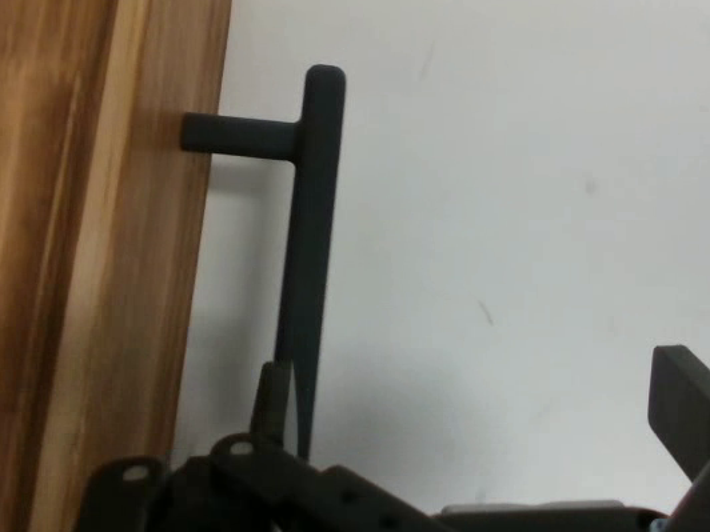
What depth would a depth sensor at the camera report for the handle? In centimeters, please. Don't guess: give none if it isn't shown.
Approximately 27.0 centimeters.
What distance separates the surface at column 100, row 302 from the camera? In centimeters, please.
Approximately 21.0 centimeters.
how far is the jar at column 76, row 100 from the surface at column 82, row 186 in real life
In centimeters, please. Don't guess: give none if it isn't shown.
none
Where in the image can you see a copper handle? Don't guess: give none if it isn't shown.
none
